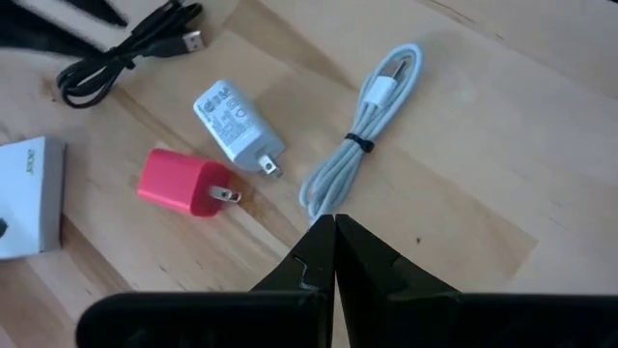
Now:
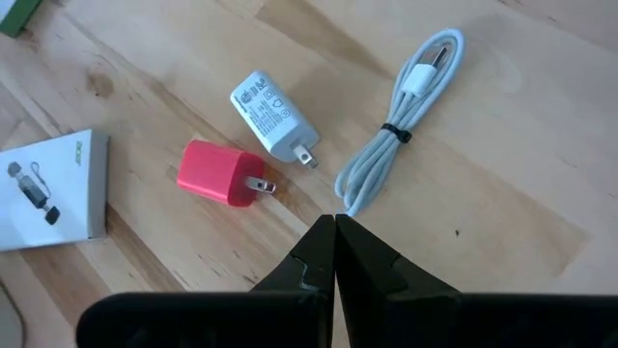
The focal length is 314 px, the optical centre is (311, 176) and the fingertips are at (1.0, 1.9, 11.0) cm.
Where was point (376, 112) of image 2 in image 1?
[340, 122]
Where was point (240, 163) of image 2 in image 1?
[204, 172]
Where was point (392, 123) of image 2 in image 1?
[355, 133]
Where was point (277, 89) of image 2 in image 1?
[241, 99]
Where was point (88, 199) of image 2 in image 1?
[40, 210]
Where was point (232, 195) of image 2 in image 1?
[195, 205]
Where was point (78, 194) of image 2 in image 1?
[29, 205]
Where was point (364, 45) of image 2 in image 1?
[331, 57]
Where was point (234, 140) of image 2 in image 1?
[198, 149]
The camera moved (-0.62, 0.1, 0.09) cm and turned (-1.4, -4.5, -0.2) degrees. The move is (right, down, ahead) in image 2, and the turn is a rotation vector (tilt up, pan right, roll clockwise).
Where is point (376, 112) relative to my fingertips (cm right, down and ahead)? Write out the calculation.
In image 1: (340, 122)
Lens distortion: small
With the camera's turn undone = (340, 122) rotated by (1.4, 4.5, 0.2) degrees = (366, 114)
Shift in x = 366 - 376 = -10 px
Pixels from centre = 366 - 311 = 55 px
Depth = (focal length × move right - pixels from centre × move ahead) / shift = (314 × (-0.62) - 55 × 0.09) / (-10) = (-194.68 - 4.95) / (-10) = -199.63 / (-10) = 20.0 cm
Right of the camera = (x - centre x) × depth / focal length = (376 - 311) × 20.0 / 314 = 4.1 cm
Down from the camera = (y - centre y) × depth / focal length = (112 - 176) × 20.0 / 314 = -4.1 cm
Offset = (right, down, depth) - fingertips = (4.1, -4.1, 20.0) - (1.0, 1.9, 11.0) = (3.1, -6.0, 9.0) cm
Would the fingertips close on that exact spot? no
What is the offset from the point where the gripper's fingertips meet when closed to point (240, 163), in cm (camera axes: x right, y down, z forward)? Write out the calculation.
In image 1: (204, 172)
Lens distortion: small
With the camera's turn undone = (204, 172) rotated by (1.4, 4.5, 0.2) degrees = (231, 164)
Shift in x = 231 - 240 = -9 px, too small to triangulate
Depth ≈ 18.2 cm
Right of the camera = (x - centre x) × depth / focal length = (240 - 311) × 18.2 / 314 = -4.1 cm
Down from the camera = (y - centre y) × depth / focal length = (163 - 176) × 18.2 / 314 = -0.8 cm
Offset = (right, down, depth) - fingertips = (-4.1, -0.8, 18.2) - (1.0, 1.9, 11.0) = (-5.1, -2.7, 7.2) cm
Would the fingertips close on that exact spot? no
